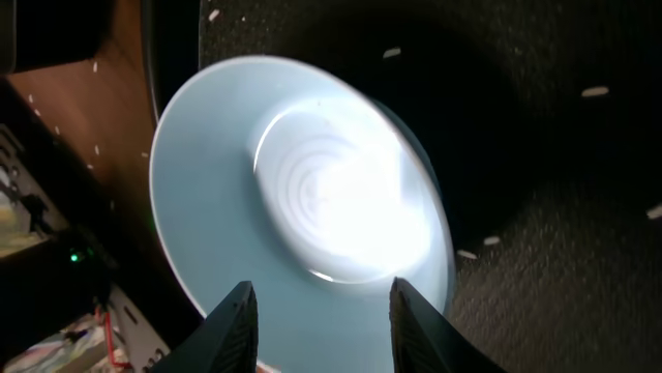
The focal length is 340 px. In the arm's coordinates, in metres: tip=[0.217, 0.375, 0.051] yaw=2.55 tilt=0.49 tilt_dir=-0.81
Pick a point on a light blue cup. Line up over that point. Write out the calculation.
Light blue cup: pixel (297, 207)
Going straight down, the gripper lands at: (391, 229)
Error right in the image: about -0.047 m
Error up in the image: about 0.001 m
Image right, in the arm's axes = (cos(yaw), sin(yaw)) = (cos(2.55), sin(2.55)) = (-0.830, 0.558)
Image up, in the arm's axes = (-sin(yaw), cos(yaw)) = (-0.558, -0.830)
Move = error right * image right + error up * image up = -0.047 * (-0.830, 0.558) + 0.001 * (-0.558, -0.830) = (0.038, -0.027) m
Goal = tip + move = (0.217, 0.375) + (0.038, -0.027) = (0.255, 0.348) m
Length of the move = sqrt(0.038^2 + (-0.027)^2) = 0.047 m
Lined up to begin with (within 0.02 m)? 0.047 >= 0.02, so no
